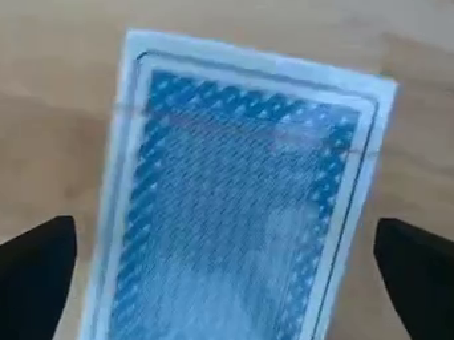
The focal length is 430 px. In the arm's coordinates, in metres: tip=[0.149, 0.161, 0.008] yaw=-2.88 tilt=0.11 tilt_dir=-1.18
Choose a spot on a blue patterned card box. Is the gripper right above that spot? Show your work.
Blue patterned card box: at (238, 210)
Spot straight below the gripper: (227, 214)
Gap right in the picture ≈ 0.002 m
Gap up in the picture ≈ 0.001 m
Picture right, in the arm's axes = (cos(yaw), sin(yaw)) = (cos(-2.88), sin(-2.88)) = (-0.966, -0.259)
Picture up, in the arm's axes = (-sin(yaw), cos(yaw)) = (0.259, -0.966)
Move = gap right × picture right + gap up × picture up = 0.002 × (-0.966, -0.259) + 0.001 × (0.259, -0.966) = (-0.002, -0.001) m
Goal = tip + move = (0.149, 0.161) + (-0.002, -0.001) = (0.147, 0.160) m
Length of the move = √((-0.002)² + (-0.001)²) = 0.002 m
Lined up (within 0.02 m)? 0.002 < 0.02, so yes
